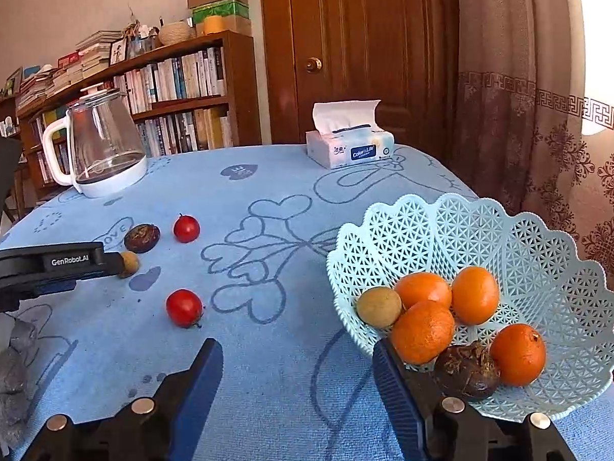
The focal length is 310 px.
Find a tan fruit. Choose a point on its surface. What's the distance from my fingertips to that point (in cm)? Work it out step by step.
Where the fingertips would meet: at (297, 351), depth: about 12.9 cm
Tan fruit: at (379, 306), depth: about 17.7 cm
Forward = object depth - fingertip depth = 17.7 - 12.9 = 4.8 cm
Right of the fingertips: about 4.8 cm
Down from the fingertips: about -1.2 cm
Distance = sqrt(forward^2 + right^2 + down^2) = sqrt(4.8^2 + 4.8^2 + (-1.2)^2) = 6.9 cm
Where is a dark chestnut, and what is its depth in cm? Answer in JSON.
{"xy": [466, 370], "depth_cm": 14.1}
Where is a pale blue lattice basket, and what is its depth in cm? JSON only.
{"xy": [526, 238], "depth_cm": 22.0}
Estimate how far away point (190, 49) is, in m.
0.957
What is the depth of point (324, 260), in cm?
27.9
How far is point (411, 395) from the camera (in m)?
0.080
